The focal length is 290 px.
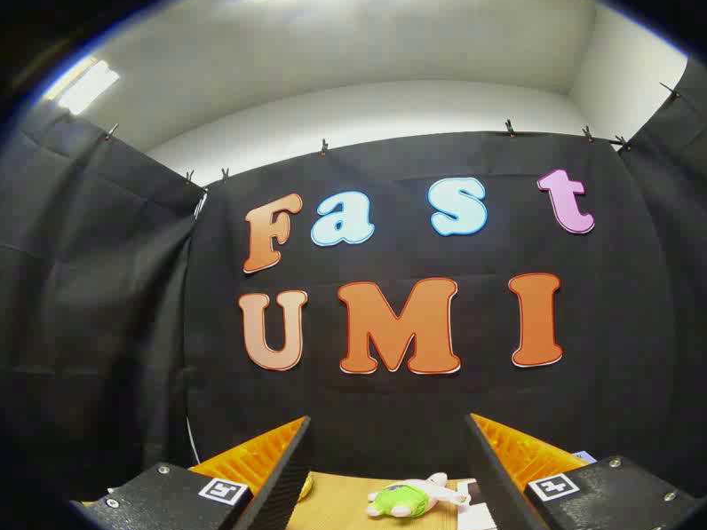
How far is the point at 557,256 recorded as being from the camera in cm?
71.7

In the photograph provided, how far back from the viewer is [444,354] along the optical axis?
739 mm

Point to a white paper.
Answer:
(475, 519)

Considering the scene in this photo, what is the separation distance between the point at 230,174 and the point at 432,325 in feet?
4.69

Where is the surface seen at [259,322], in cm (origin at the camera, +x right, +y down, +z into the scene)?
(-34.4, 22.9, 99.9)

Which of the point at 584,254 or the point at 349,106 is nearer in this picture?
the point at 584,254

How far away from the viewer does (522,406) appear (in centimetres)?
60.3

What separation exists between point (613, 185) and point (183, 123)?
11.301ft

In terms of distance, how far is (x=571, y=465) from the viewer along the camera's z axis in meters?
0.06

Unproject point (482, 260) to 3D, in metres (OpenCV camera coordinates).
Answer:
(0.378, -0.022, 0.799)

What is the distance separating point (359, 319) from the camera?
86.7cm

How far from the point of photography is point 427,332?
2.557 ft

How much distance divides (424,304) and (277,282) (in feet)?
1.75

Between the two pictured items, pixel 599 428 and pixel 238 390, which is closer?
pixel 599 428

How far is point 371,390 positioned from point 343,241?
55.8 centimetres

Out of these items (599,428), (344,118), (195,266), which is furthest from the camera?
(344,118)

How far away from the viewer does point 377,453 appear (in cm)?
69.1

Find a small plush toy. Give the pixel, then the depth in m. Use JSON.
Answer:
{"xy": [414, 498], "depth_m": 0.371}

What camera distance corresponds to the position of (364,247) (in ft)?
3.14
